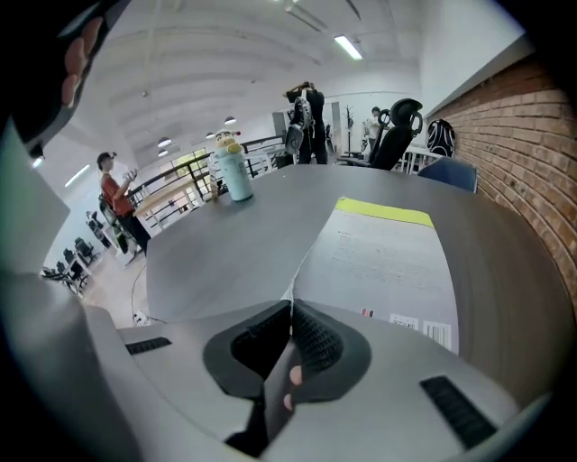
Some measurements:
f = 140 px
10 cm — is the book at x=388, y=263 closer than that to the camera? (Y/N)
N
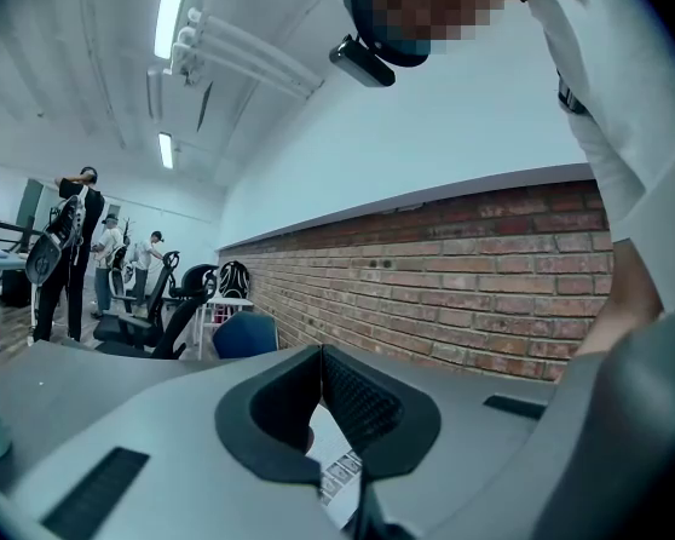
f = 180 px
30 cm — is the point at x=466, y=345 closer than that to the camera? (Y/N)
N
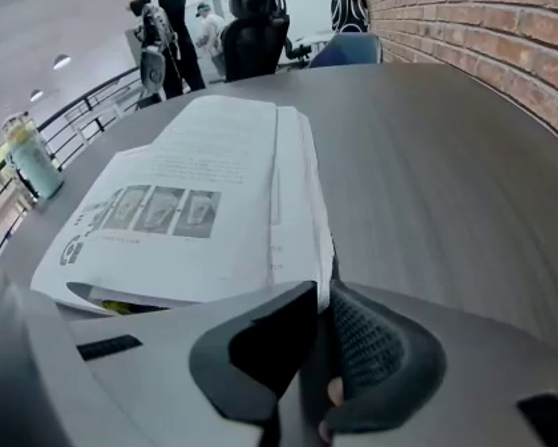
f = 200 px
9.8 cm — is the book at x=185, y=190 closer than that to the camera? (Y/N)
N
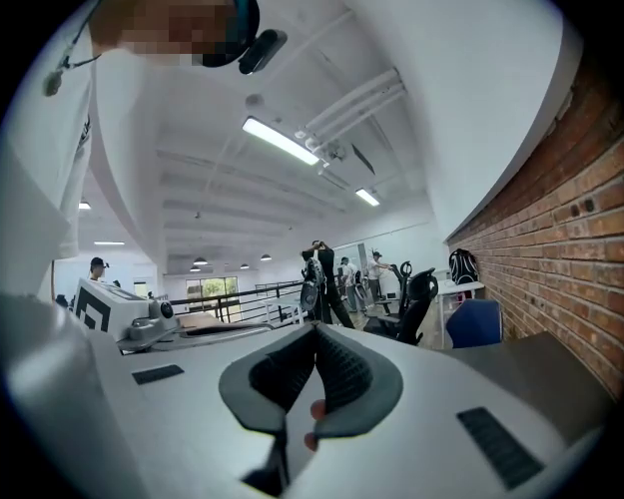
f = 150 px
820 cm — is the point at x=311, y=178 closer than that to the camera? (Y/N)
Y
